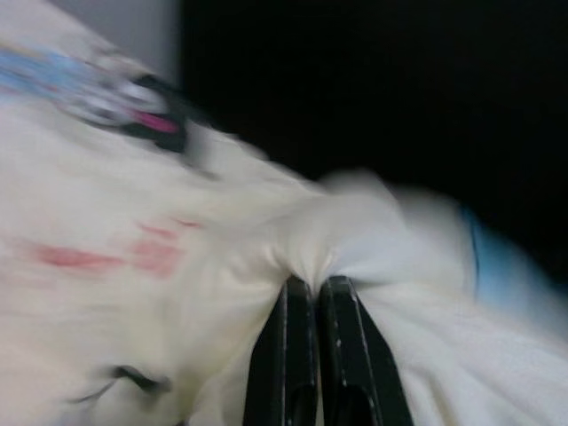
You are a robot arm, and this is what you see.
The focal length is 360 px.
### How far back from the spot at pixel (336, 364) is the spot at pixel (386, 303) along the optical axis?
Options: 18 cm | 5 cm | 9 cm | 2 cm
5 cm

### How far is it from the spot at pixel (266, 391) over to the spot at pixel (386, 303)?
Options: 7 cm | 12 cm
7 cm

### When you look at this picture and think about how far things are from the camera, which would you say is nearer, the spot at pixel (345, 240) or the spot at pixel (271, 367)?
Options: the spot at pixel (345, 240) | the spot at pixel (271, 367)
the spot at pixel (271, 367)

### Distance between the spot at pixel (336, 364) and the spot at pixel (345, 240) please
Options: 9 cm | 5 cm
5 cm

### Camera distance of the spot at pixel (266, 391)?
Options: 2 cm | 7 cm | 1 cm | 4 cm
7 cm

### At what distance from the camera does the spot at pixel (440, 385) appear?
Options: 22 cm | 10 cm
10 cm

### Estimate the camera's range to the spot at pixel (351, 312).
Options: 30 cm | 9 cm | 16 cm | 57 cm
9 cm

